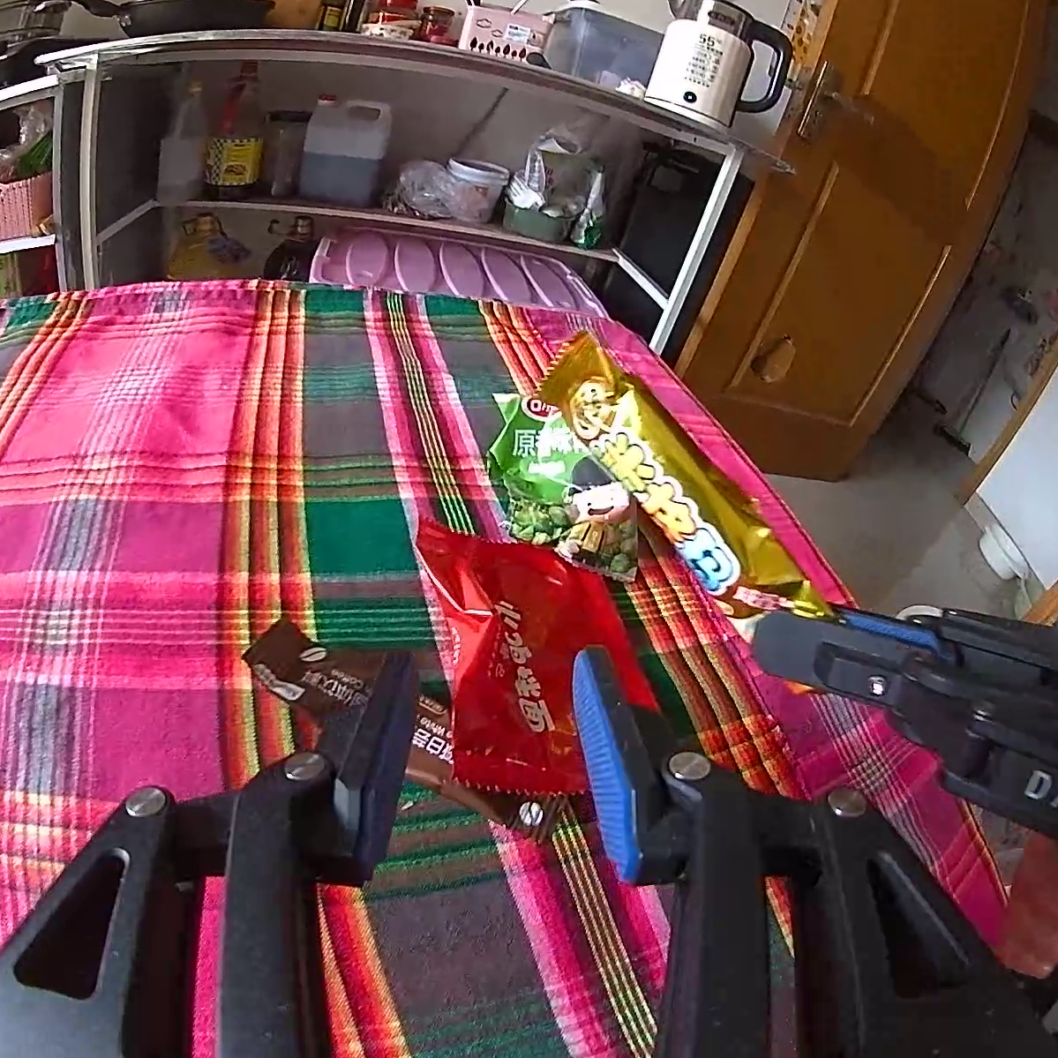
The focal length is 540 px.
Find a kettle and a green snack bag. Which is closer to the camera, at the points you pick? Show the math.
Kettle: pixel (689, 88), depth ~ 57.8 cm
Green snack bag: pixel (567, 502), depth ~ 19.6 cm
Compare the depths: 19.6 < 57.8
Answer: green snack bag
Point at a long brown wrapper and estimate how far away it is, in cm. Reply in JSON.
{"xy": [307, 673], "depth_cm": 13.3}
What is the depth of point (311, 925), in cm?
4.8
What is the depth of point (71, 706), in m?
0.11
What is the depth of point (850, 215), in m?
0.80
